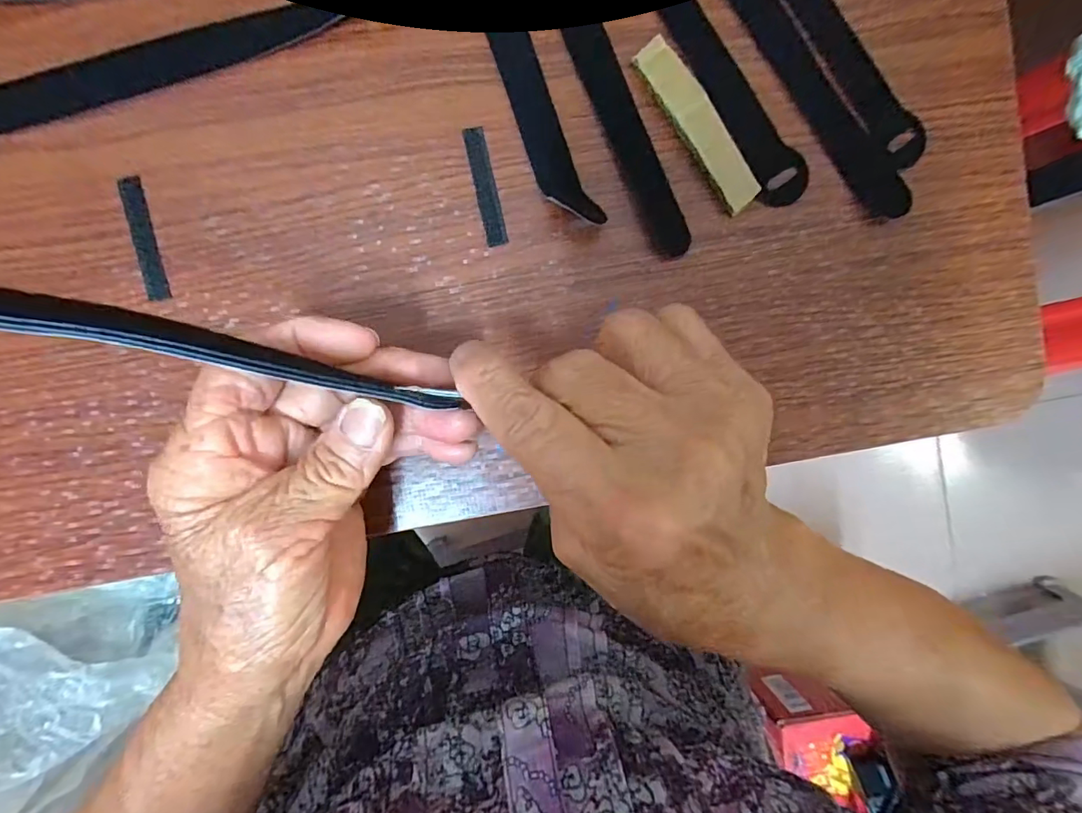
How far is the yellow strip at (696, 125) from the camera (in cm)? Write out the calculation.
Edge pixels: (648, 44), (750, 204)
Real size ≈ 9.0 cm
Size in the image = √((750 - 648)² + (204 - 44)²) = 190 px
Focal length ≈ 490 px
Distance = focal length · real size / size in the image = 490 · 9.0 / 190 = 23.2 cm
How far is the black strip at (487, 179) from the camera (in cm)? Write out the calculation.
Edge pixels: (472, 127), (498, 246)
Real size ≈ 5.7 cm
Size in the image = √((498 - 472)² + (246 - 127)²) = 122 px
Distance = focal length · real size / size in the image = 490 · 5.7 / 122 = 22.9 cm
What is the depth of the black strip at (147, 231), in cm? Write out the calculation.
Edge pixels: (127, 176), (162, 301)
Real size ≈ 5.8 cm
Size in the image = √((162 - 127)² + (301 - 176)²) = 130 px
Distance = focal length · real size / size in the image = 490 · 5.8 / 130 = 21.9 cm
